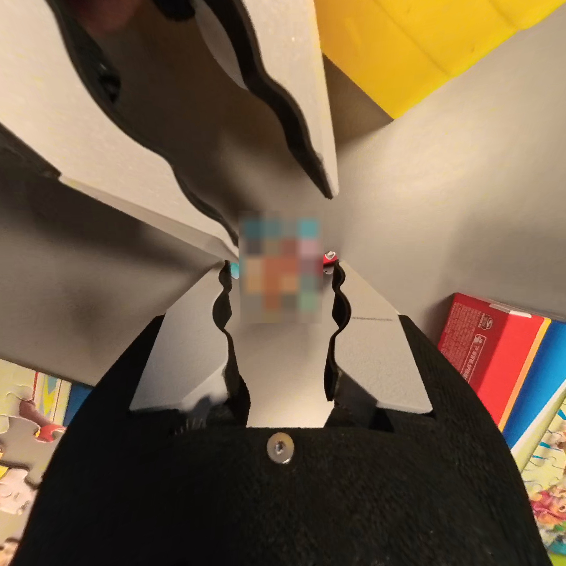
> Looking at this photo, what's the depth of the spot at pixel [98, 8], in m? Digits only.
0.082
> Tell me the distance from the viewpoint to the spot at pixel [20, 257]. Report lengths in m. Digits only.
0.152
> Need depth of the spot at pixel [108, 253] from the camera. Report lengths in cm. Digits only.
15.2
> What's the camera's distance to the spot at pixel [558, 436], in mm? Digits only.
134
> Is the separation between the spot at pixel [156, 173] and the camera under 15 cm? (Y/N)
Y
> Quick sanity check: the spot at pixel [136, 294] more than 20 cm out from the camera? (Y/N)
N
